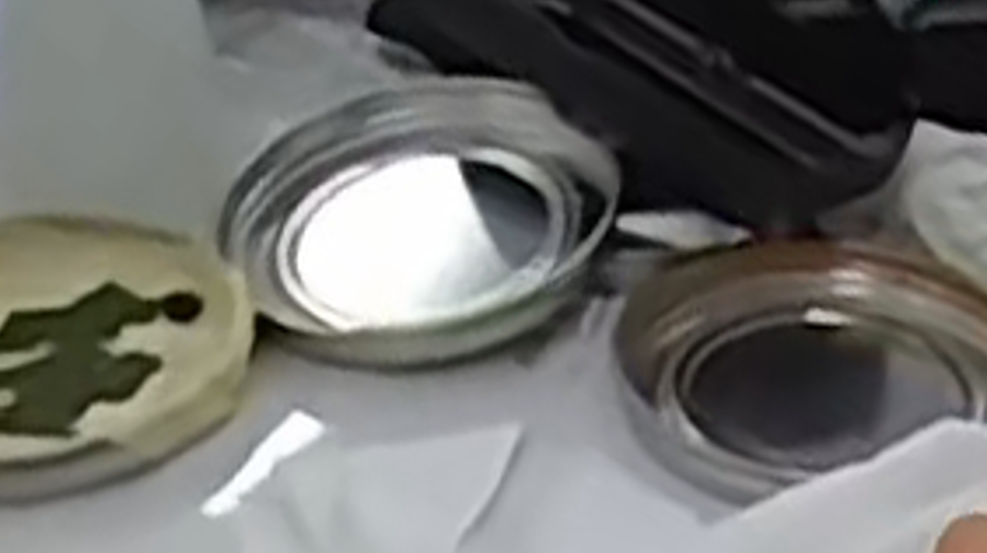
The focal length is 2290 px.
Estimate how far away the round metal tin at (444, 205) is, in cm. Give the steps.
Opposite edges: (218, 220), (615, 220)
Real size ≈ 7.8 cm
Size in the image = 615 − 218 = 397 px
Distance from the camera = focal length × real size ÷ size in the image = 2290 × 7.8 ÷ 397 = 45.0 cm
